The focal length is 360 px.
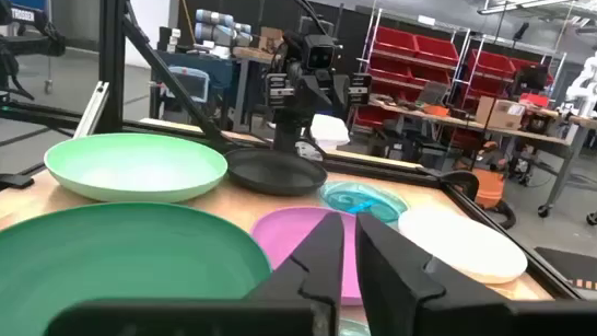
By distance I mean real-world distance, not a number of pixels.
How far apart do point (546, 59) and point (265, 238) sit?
5264 millimetres

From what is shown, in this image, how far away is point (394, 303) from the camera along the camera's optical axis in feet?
0.229

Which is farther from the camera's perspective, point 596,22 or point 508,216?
point 596,22

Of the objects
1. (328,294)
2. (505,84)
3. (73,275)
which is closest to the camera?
(328,294)

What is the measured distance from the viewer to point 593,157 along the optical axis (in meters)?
4.691

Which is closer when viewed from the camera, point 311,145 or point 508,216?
point 311,145

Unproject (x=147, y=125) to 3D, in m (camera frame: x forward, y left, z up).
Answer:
(0.747, 0.314, 0.089)

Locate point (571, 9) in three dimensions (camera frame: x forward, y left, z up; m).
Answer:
(4.373, -3.513, 2.041)

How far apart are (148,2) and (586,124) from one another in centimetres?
449.9

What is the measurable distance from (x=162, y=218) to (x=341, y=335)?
23.3cm

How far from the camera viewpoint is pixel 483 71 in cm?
365.1

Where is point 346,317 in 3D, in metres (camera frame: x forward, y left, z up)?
(0.346, -0.047, -0.147)

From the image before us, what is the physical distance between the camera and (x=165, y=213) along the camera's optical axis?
0.412 meters

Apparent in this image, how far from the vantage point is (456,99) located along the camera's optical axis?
3738 millimetres

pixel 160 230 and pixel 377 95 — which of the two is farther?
pixel 377 95

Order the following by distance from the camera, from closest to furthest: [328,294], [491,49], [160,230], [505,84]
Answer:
[328,294] → [160,230] → [505,84] → [491,49]

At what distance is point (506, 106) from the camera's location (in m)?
2.898

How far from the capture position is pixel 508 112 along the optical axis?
2.902 metres

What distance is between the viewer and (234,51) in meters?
2.523

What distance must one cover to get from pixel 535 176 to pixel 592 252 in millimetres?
1633

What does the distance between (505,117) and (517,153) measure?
750 millimetres

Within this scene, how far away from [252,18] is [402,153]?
2.206m

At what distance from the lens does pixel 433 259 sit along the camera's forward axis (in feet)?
0.239
